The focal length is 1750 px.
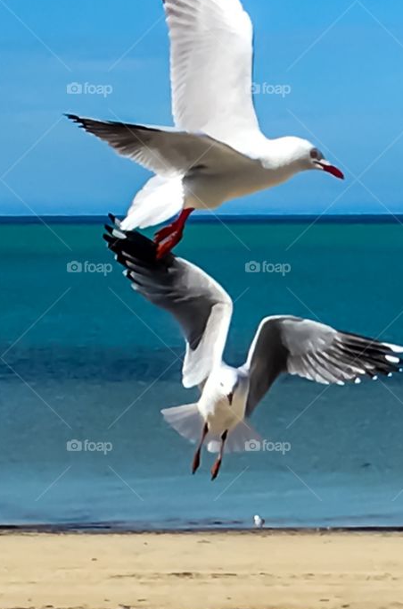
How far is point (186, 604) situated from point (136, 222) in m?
17.2

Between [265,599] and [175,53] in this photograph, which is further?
[265,599]

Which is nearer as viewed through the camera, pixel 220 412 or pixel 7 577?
pixel 220 412

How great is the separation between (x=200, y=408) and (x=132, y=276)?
0.35m

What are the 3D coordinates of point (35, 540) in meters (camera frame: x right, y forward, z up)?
(-2.42, 25.74, -3.43)

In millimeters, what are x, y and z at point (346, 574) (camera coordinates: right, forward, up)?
(1847, 22579, -3434)

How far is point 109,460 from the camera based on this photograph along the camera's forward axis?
36.1m

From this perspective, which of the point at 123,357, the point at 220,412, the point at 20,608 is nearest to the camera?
the point at 220,412

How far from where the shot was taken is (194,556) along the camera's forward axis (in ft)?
78.3

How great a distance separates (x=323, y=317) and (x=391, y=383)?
69.7 ft

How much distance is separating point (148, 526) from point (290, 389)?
63.7ft

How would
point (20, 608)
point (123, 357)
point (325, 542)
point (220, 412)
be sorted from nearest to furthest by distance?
point (220, 412) → point (20, 608) → point (325, 542) → point (123, 357)

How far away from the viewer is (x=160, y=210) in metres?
4.12

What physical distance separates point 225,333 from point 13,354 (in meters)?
56.7

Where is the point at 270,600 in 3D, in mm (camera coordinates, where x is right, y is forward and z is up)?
(816, 20939, -3487)

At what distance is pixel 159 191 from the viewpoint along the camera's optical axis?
4.19 metres

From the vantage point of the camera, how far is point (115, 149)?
3921 mm

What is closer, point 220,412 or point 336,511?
point 220,412

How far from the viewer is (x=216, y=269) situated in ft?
255

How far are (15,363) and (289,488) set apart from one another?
26.6m

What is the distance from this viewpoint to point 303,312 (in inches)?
2694

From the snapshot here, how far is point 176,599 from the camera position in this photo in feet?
69.2

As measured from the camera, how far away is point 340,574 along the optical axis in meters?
22.6
